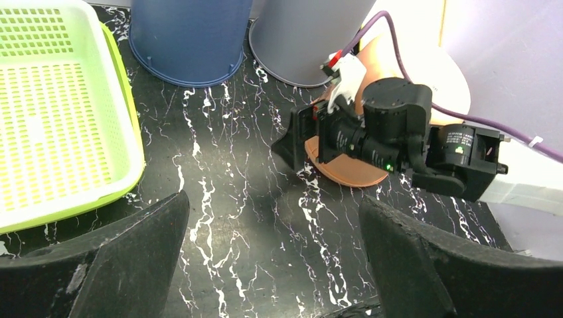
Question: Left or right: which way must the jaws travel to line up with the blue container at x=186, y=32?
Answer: My answer: left.

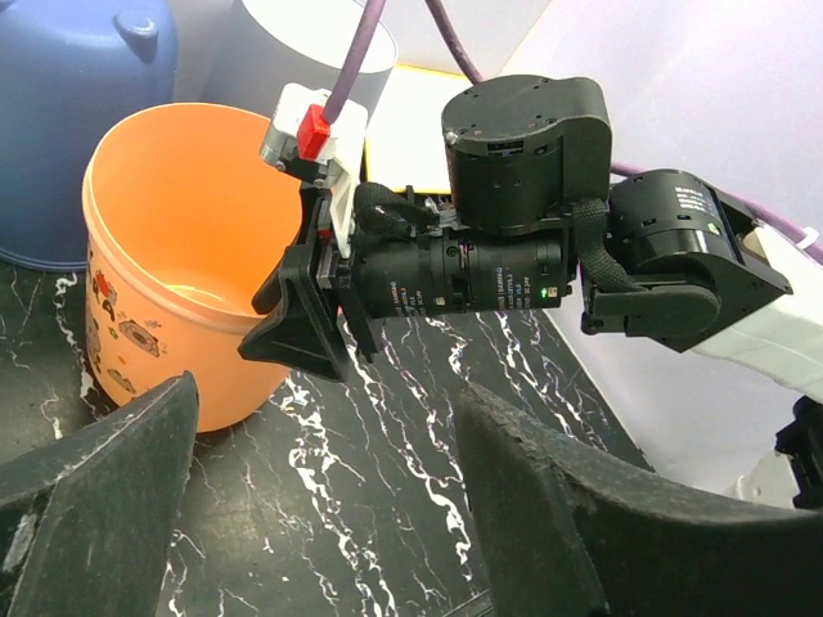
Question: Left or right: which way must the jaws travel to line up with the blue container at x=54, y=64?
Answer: My answer: left.

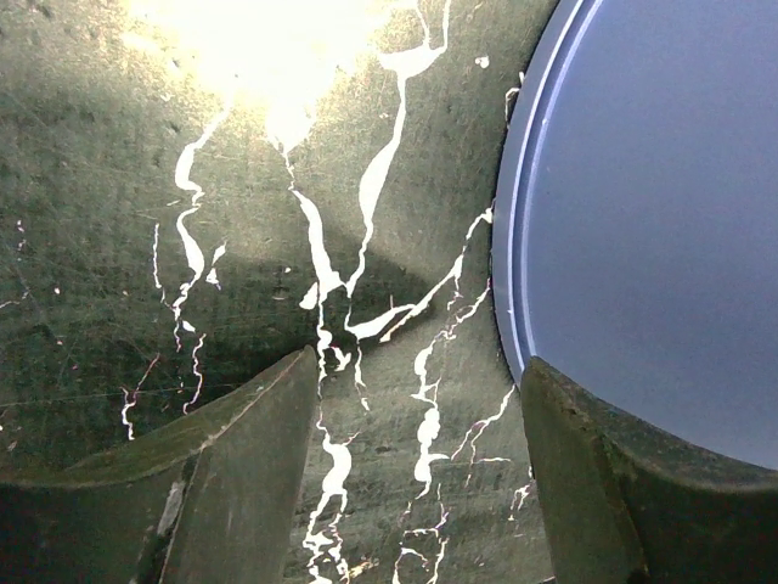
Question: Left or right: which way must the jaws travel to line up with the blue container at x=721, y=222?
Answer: My answer: right.

